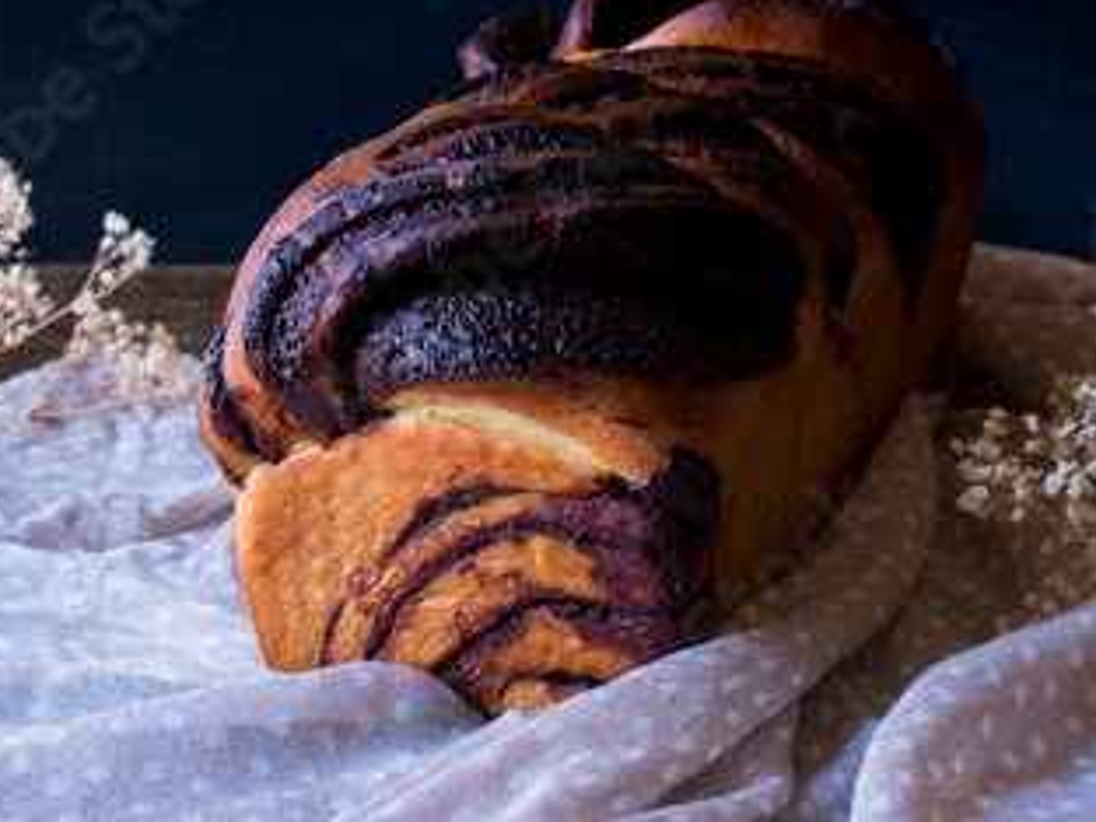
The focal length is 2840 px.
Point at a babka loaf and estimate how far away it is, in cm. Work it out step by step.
Location: (593, 327)
Opposite edges: (257, 634), (922, 26)
Apparent span = √((922 - 257)² + (634 - 26)²) = 901 px
Physical span ≈ 19.5 cm
Distance = focal length · physical span / apparent span = 2840 · 19.5 / 901 = 61.5 cm
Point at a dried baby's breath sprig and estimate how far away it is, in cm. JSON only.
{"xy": [1080, 477], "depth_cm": 64.8}
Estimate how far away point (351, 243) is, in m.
0.61
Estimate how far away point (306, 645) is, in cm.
63.0
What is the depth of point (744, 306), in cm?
60.9
